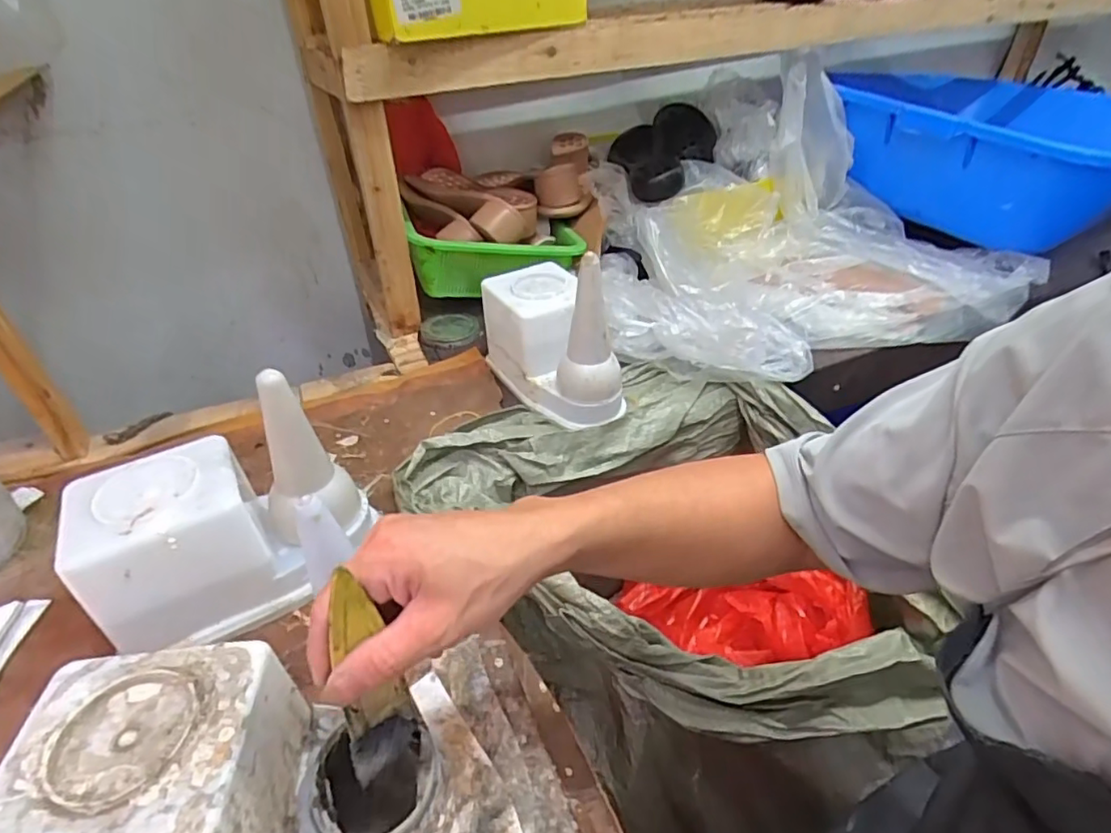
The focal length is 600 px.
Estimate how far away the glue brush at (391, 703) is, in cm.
29.5
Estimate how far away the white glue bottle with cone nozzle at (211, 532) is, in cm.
45.9
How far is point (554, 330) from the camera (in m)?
0.610
